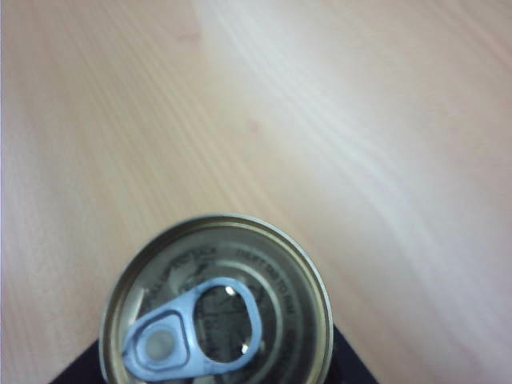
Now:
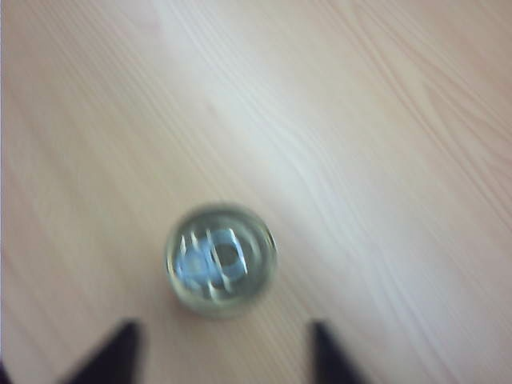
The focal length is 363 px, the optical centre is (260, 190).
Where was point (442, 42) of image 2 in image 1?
out of view
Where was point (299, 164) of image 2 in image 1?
[384, 207]
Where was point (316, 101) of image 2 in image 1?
[410, 116]
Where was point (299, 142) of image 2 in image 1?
[384, 176]
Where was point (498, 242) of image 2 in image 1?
out of view
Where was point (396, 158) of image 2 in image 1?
out of view
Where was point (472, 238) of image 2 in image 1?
out of view
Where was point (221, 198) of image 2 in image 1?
hidden
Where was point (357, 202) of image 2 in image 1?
[485, 270]
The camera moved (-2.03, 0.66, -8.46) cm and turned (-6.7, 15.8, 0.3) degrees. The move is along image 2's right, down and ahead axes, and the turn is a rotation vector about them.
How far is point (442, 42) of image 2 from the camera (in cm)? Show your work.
In image 1: out of view, so can't triangulate
Depth by eye ≈ 35.8 cm
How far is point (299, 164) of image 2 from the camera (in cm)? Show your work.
In image 1: (384, 207)
Lens distortion: small
Without the rotation = (384, 207) rotated by (6.7, -15.8, -0.3) degrees = (279, 164)
Shift in x = 279 - 299 = -20 px
Pixels from centre = 279 - 260 = 19 px
Depth = (focal length × move right - pixels from centre × move ahead) / shift = (363 × (-2.03) - 19 × (-8.46)) / (-20) = (-736.89 - (-160.74)) / (-20) = -576.15 / (-20) = 28.8 cm
